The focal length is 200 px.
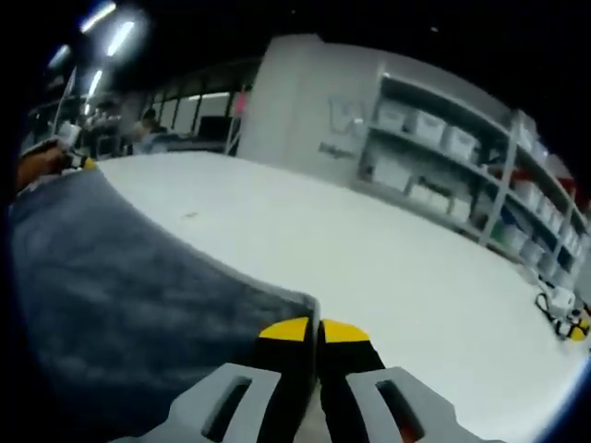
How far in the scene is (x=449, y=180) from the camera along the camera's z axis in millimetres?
1854

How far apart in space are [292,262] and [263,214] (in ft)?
0.404

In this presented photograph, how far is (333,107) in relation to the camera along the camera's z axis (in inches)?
81.92

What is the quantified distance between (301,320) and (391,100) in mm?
2518

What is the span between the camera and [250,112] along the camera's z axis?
2233 mm

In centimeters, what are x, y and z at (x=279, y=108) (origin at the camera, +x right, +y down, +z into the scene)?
(-37.4, -157.3, 215.2)

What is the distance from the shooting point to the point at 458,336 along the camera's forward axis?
0.126m

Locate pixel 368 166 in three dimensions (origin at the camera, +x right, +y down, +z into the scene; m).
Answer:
(0.638, -0.672, 1.920)

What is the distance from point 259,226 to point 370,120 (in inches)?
65.93

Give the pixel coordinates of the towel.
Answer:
[110,295]

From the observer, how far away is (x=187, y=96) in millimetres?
3207

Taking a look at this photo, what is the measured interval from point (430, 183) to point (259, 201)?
90.47 inches

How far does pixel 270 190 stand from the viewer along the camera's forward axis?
0.422 m

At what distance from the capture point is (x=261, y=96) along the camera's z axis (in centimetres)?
212.8

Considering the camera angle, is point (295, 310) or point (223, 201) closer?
point (295, 310)

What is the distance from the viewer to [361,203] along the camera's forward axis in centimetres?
55.1

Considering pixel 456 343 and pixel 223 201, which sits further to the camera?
pixel 223 201

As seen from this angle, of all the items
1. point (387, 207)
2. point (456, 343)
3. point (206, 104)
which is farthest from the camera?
point (206, 104)
